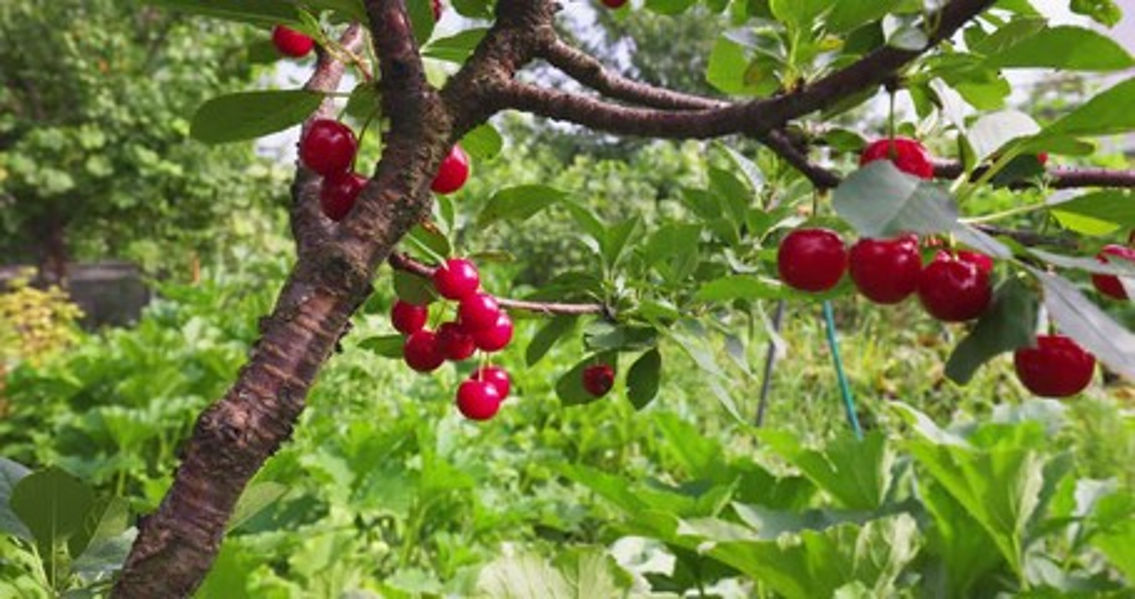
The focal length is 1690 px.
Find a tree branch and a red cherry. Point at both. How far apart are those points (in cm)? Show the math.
Tree branch: at (500, 300), depth ≈ 64.3 cm
Red cherry: at (1053, 365), depth ≈ 48.6 cm
Gap across the image ≈ 16.7 cm
Depth gap = 64.3 − 48.6 = 15.7 cm
Total distance = √(gap across the image² + depth gap²) = √(16.7² + 15.7²) = 22.9 cm
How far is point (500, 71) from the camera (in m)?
0.52
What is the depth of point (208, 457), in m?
0.49
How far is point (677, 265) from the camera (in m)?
0.67
